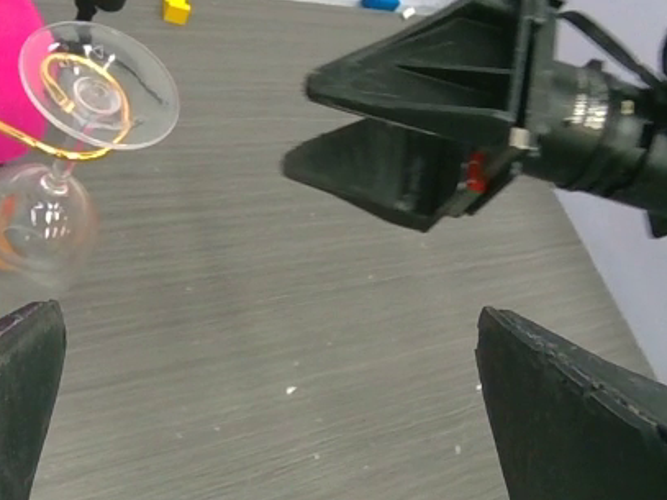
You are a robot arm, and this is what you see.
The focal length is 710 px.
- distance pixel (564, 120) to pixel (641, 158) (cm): 4
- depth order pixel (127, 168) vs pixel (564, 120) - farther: pixel (127, 168)
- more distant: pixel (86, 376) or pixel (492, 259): pixel (492, 259)
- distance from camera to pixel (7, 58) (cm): 37
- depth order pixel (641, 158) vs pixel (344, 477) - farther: pixel (344, 477)
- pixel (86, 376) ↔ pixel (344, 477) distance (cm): 24
